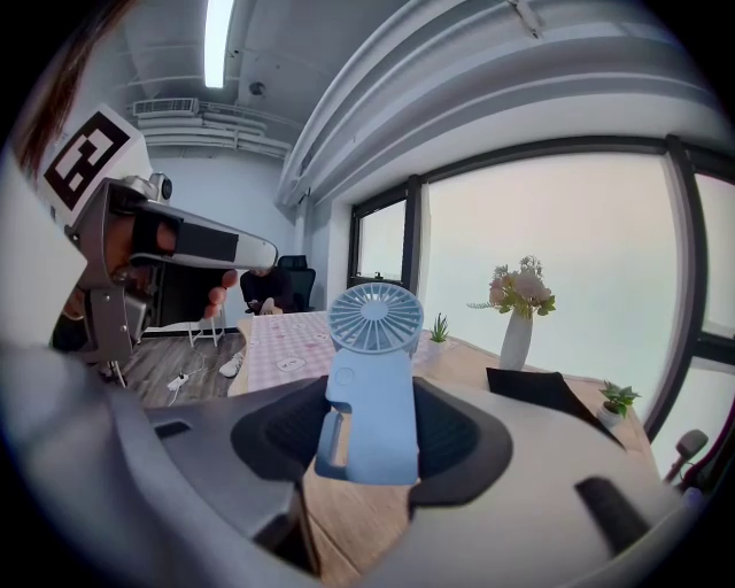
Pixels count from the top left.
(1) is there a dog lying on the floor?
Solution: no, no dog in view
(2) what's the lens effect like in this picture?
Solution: it's a wide fisheye view with dark, curved corners.
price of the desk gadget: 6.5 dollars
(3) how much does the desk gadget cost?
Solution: it costs 6.5 dollars.
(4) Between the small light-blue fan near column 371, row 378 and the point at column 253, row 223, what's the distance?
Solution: I'd say 289.7 cm.
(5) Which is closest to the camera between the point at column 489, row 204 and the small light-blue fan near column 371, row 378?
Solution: The nearer one is the small light-blue fan near column 371, row 378.
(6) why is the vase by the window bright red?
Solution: it's actually white
